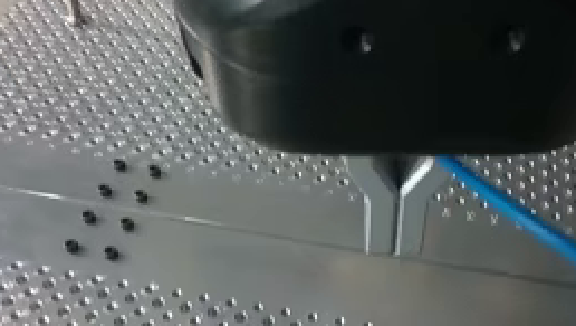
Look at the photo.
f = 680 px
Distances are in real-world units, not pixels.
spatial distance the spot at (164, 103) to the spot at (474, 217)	30.4 centimetres.
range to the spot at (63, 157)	59.6 centimetres.
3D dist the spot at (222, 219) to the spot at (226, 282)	6.2 centimetres.
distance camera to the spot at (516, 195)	56.6 centimetres.
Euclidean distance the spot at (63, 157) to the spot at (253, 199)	16.8 centimetres.
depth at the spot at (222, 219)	54.6 centimetres.
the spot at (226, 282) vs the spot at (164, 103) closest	The spot at (226, 282).
